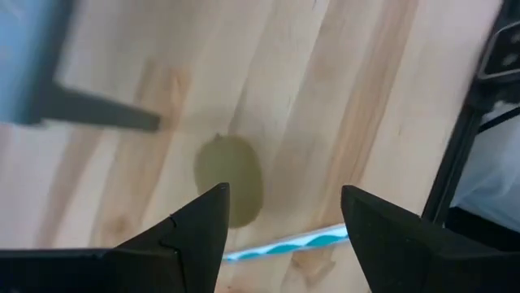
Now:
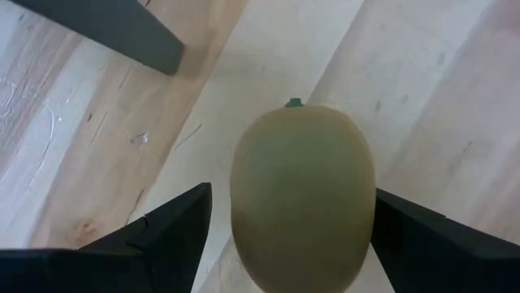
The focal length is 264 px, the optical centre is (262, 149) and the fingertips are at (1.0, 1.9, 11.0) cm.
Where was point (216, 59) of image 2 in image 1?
[177, 120]
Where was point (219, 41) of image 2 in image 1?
[177, 110]
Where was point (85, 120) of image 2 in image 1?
[115, 161]
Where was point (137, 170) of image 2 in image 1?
[144, 185]
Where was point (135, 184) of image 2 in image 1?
[143, 194]
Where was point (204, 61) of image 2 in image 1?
[171, 122]
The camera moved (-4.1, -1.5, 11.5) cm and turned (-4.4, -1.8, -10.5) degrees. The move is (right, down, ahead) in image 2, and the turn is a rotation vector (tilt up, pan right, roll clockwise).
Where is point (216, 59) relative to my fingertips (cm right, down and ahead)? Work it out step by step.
Same point in image 1: (177, 120)
Lens distortion: small, but the parallax is too slight for a reliable depth
Estimated depth: about 11.9 cm
Right of the camera = (x - centre x) * depth / focal length = (216 - 262) * 11.9 / 264 = -2.1 cm
Down from the camera = (y - centre y) * depth / focal length = (59 - 149) * 11.9 / 264 = -4.1 cm
From the fingertips = (right, down, depth) - fingertips = (-2.1, -4.1, 11.9) - (1.0, 1.9, 11.0) = (-3.1, -6.0, 0.9) cm
Between the fingers? no
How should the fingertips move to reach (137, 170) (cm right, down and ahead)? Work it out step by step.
Same point in image 1: (144, 185)
Lens distortion: small
With the camera's turn undone = (144, 185) rotated by (4.4, 1.8, 10.5) degrees = (152, 143)
Disparity in y = 143 - 170 = -27 px
Pixels from centre = 143 - 149 = -6 px
Depth = (focal length * move down - pixels from centre * move ahead) / disparity = (264 * (-1.5) - (-6) * 11.5) / (-27) = (-396 - (-69)) / (-27) = -327 / (-27) = 12.1 cm
Right of the camera = (x - centre x) * depth / focal length = (137 - 262) * 12.1 / 264 = -5.7 cm
Down from the camera = (y - centre y) * depth / focal length = (170 - 149) * 12.1 / 264 = 1.0 cm
From the fingertips = (right, down, depth) - fingertips = (-5.7, 1.0, 12.1) - (1.0, 1.9, 11.0) = (-6.7, -0.9, 1.1) cm
Between the fingers? no
